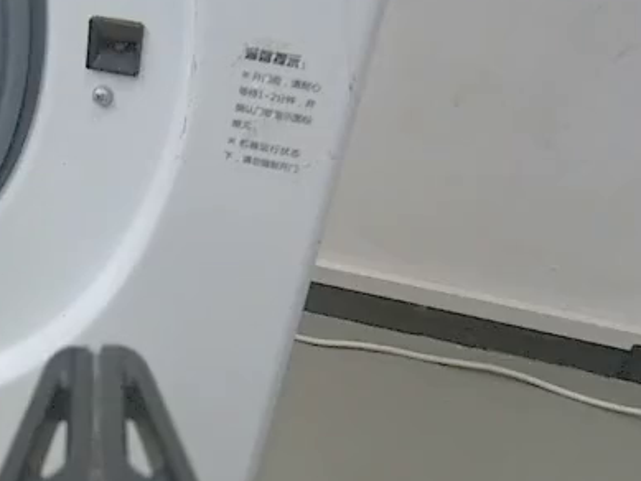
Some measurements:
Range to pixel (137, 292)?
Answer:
36.6 centimeters
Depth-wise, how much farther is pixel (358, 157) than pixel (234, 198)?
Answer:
58.4 centimeters
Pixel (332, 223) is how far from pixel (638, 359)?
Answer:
36.5 centimeters
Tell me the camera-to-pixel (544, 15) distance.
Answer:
84.8 centimeters
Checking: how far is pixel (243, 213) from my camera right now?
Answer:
34.3 centimeters
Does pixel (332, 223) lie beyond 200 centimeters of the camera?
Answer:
no
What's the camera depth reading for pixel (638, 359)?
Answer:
100.7 centimeters
